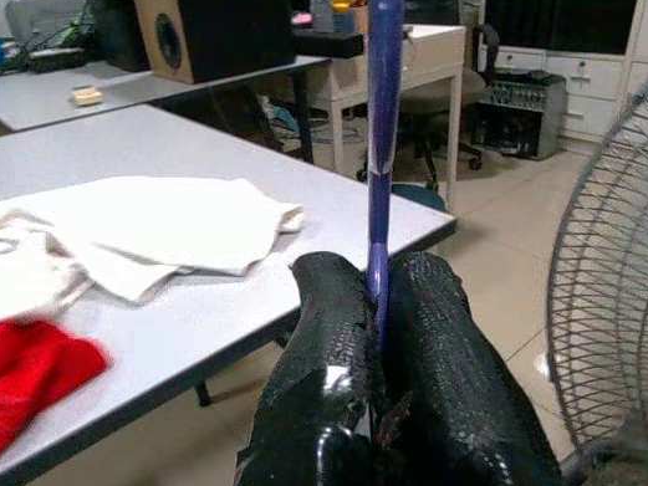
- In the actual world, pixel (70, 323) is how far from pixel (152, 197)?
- 131 millimeters.
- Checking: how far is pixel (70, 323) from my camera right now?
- 343 millimeters.
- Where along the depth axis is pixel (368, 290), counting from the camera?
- 83 millimeters.
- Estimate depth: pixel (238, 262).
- 384 millimeters.
